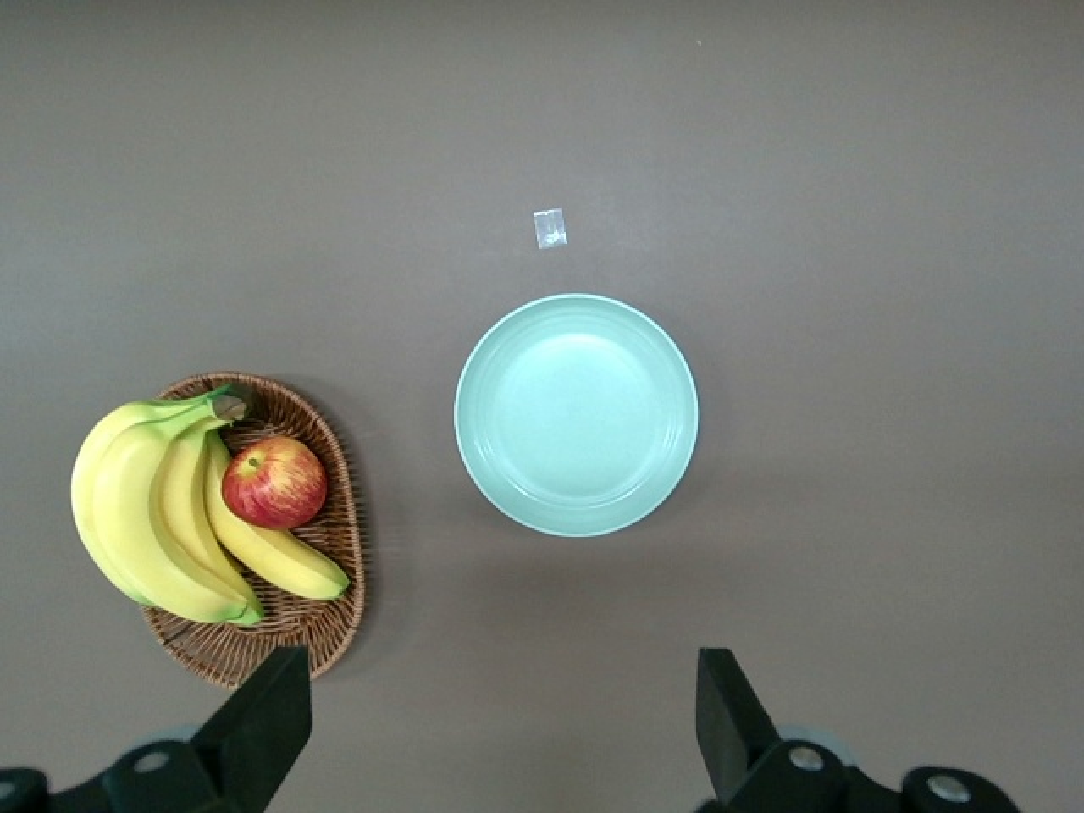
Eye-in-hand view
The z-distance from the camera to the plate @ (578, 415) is 55.0 centimeters.
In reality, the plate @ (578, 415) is 19.7 centimeters wide.
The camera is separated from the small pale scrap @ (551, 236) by 54.1 centimeters.
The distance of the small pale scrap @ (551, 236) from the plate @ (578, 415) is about 15.0 centimeters.
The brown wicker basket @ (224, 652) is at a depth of 58.1 centimeters.
